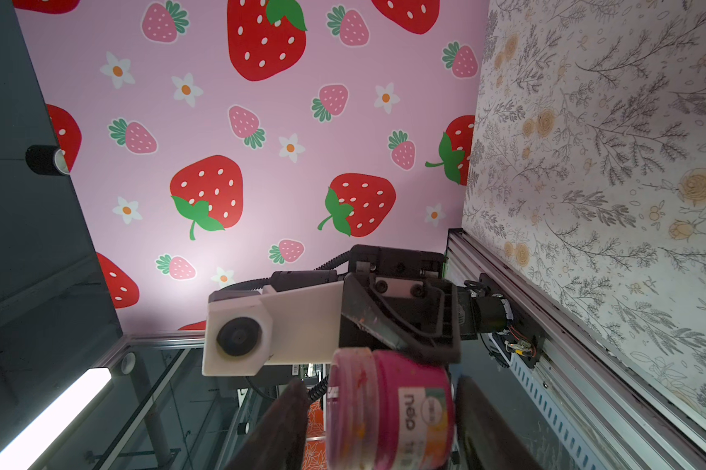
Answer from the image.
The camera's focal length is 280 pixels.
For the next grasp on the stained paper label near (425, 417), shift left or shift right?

right

